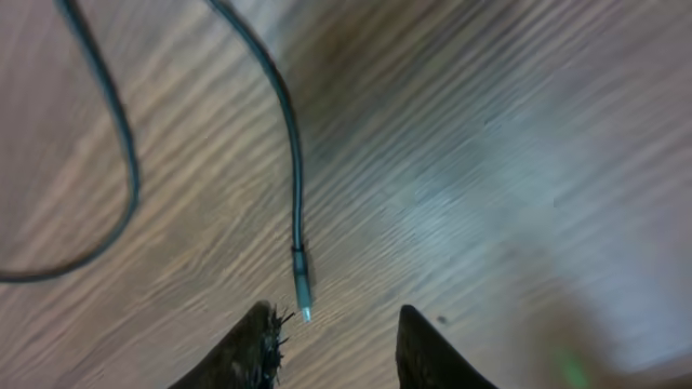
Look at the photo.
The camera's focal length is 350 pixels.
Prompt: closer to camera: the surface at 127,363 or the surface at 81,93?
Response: the surface at 81,93

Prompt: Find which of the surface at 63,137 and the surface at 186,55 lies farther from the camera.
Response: the surface at 63,137

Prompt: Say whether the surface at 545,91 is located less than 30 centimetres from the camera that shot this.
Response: yep

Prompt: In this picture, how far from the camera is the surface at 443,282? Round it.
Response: ~19 centimetres

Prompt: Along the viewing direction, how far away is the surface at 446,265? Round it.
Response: ~18 centimetres

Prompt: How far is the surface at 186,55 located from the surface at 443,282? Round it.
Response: ~16 centimetres

